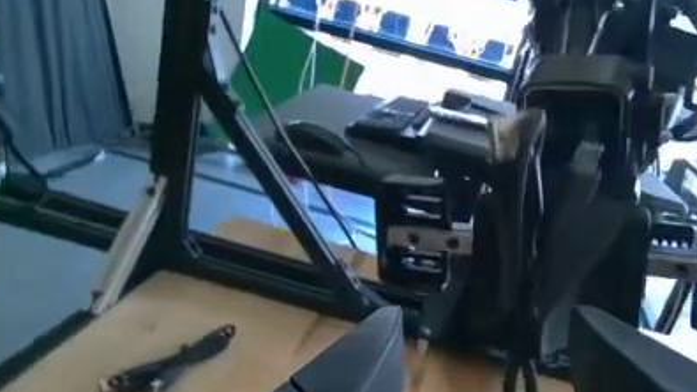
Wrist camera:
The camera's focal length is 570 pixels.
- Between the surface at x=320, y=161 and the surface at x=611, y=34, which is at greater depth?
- The surface at x=320, y=161.
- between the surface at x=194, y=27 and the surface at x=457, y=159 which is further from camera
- The surface at x=457, y=159.
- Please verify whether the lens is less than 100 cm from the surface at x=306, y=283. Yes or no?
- Yes.
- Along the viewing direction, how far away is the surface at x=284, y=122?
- 103.7 cm.
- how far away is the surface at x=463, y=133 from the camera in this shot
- 100.0 cm.
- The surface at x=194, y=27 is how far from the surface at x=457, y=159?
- 49.1 cm.
